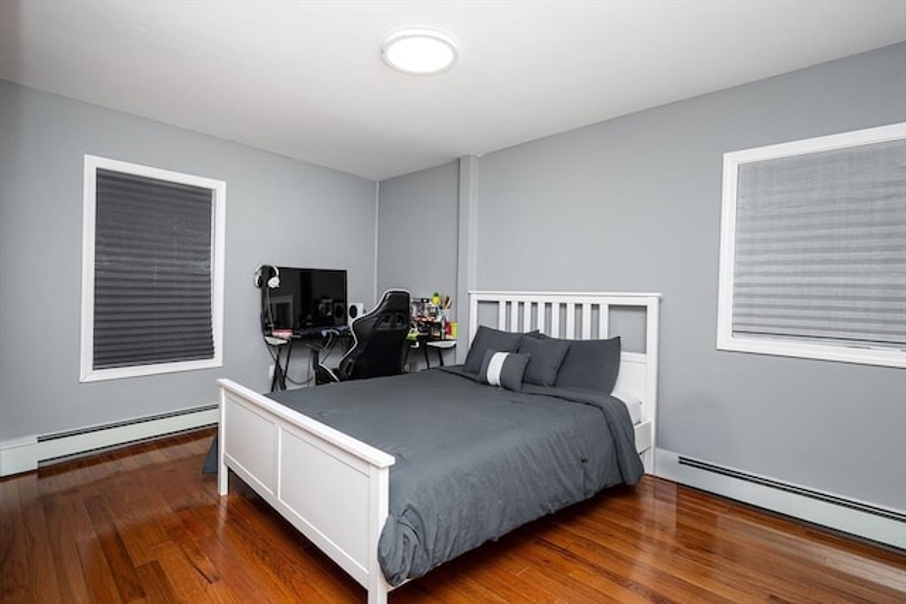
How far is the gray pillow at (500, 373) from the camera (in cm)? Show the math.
Endpoints: (482, 361), (525, 372)
True span ≈ 30.4 cm
Span in the image = √((525 − 482)² + (372 − 361)²) = 44 px
Focal length ≈ 430 px
Distance = focal length × true span ÷ span in the image = 430 × 30.4 ÷ 44 = 297.1 cm
